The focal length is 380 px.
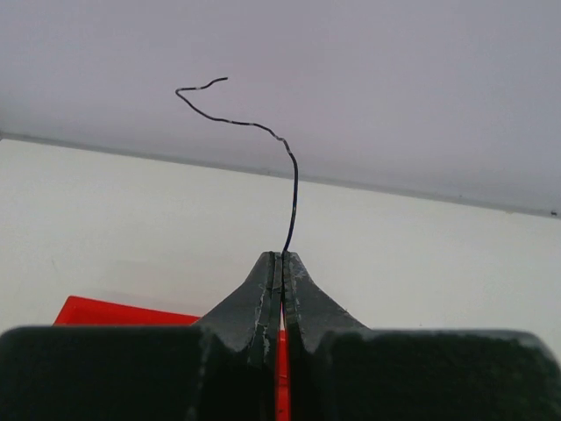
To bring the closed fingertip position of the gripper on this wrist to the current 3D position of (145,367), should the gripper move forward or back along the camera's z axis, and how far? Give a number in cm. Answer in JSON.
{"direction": "back", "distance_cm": 11.8}

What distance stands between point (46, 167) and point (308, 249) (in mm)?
359

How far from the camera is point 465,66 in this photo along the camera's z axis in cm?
38.9

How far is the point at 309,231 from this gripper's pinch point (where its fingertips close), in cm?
30.9

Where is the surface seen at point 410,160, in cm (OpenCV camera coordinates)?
(16.8, -6.5, 48.7)

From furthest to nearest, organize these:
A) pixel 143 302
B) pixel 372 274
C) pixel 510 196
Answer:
pixel 510 196 > pixel 372 274 > pixel 143 302

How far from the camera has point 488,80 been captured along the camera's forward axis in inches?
15.54

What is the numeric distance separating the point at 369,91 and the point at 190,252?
0.885 feet

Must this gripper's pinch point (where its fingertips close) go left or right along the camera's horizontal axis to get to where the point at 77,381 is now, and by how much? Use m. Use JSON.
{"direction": "left", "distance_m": 0.018}

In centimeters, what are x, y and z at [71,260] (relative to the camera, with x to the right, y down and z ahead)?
(-22.6, 5.5, 41.3)

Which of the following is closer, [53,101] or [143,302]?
[143,302]

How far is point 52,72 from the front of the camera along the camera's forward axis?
0.466 m

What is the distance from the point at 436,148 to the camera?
18.46 inches

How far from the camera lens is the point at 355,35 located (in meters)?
0.386

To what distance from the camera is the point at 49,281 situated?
0.394m

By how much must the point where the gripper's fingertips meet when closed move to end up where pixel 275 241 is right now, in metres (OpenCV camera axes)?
(-0.007, 0.016, 0.295)

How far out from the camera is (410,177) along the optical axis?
50.8cm

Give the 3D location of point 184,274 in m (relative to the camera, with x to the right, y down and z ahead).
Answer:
(-0.103, 0.068, 0.409)

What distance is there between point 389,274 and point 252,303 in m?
0.360

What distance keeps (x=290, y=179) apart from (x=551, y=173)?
33.0cm

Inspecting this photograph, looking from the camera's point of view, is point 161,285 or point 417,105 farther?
point 417,105

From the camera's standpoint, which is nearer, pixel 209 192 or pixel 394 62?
pixel 394 62

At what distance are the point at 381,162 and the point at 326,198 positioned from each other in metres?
0.087

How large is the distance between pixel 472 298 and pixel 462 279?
0.024 m

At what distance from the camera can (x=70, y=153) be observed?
0.524 m

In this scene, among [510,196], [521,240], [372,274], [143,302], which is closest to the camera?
[143,302]

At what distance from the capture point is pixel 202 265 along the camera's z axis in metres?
0.418
